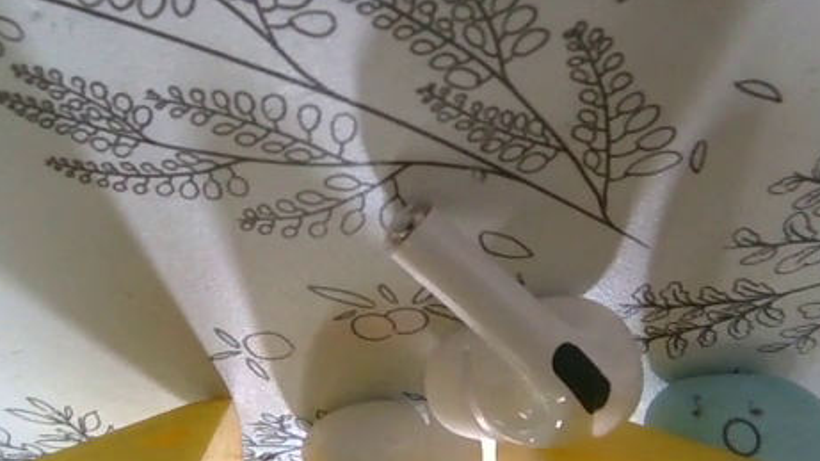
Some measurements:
The glossy stemmed white earbud at (x=543, y=372) - right of the hand or not? (yes/no)
Answer: Yes
How far are you from the small white earbud at (x=377, y=456)? Measure from the fingertips. Use centimeters. Digits only.
Answer: 0.7
Estimate the vertical offset, in the tool frame, from the end-effector axis to the glossy stemmed white earbud at (x=543, y=372). Use centimeters. Digits only. Use signs: + is up.
Answer: +2.9
